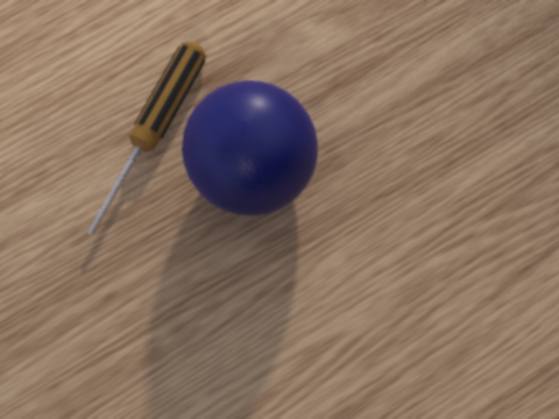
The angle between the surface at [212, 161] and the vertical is 51°.
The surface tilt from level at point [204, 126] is 35°.
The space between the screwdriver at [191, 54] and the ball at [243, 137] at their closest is 0.9 in.
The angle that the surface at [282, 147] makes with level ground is 36°.
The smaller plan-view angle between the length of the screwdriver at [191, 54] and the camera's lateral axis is 64°.
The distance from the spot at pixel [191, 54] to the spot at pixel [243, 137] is 3.6 in.
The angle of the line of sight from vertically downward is 15°.
